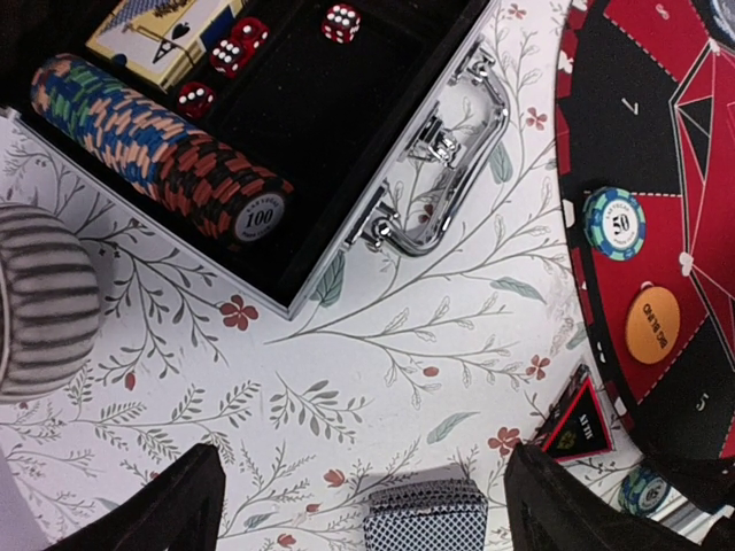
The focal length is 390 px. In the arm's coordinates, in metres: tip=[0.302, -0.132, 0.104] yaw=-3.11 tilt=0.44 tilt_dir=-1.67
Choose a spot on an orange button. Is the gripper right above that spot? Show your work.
Orange button: pixel (652, 325)
Spot straight below the gripper: (353, 371)
Offset right in the picture: about 0.185 m
Offset up in the picture: about 0.016 m
Picture right, in the arm's axes = (cos(yaw), sin(yaw)) = (cos(-3.11), sin(-3.11)) = (-1.000, -0.032)
Picture up, in the arm's axes = (-sin(yaw), cos(yaw)) = (0.032, -1.000)
Move = offset right * picture right + offset up * picture up = 0.185 * (-1.000, -0.032) + 0.016 * (0.032, -1.000) = (-0.184, -0.022) m
Goal = tip + move = (0.302, -0.132) + (-0.184, -0.022) = (0.118, -0.154) m
Length of the move = sqrt((-0.184)^2 + (-0.022)^2) = 0.185 m
Lined up (within 0.02 m)? 0.185 >= 0.02, so no
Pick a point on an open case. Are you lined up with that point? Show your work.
Open case: pixel (345, 126)
Spot straight below the gripper: (353, 371)
Offset right in the picture: about -0.004 m
Offset up in the picture: about 0.122 m
Picture right, in the arm's axes = (cos(yaw), sin(yaw)) = (cos(-3.11), sin(-3.11)) = (-1.000, -0.032)
Picture up, in the arm's axes = (-sin(yaw), cos(yaw)) = (0.032, -1.000)
Move = offset right * picture right + offset up * picture up = -0.004 * (-1.000, -0.032) + 0.122 * (0.032, -1.000) = (0.008, -0.122) m
Goal = tip + move = (0.302, -0.132) + (0.008, -0.122) = (0.310, -0.254) m
Length of the move = sqrt(0.008^2 + (-0.122)^2) = 0.122 m
Lined up (within 0.02 m)? 0.122 >= 0.02, so no
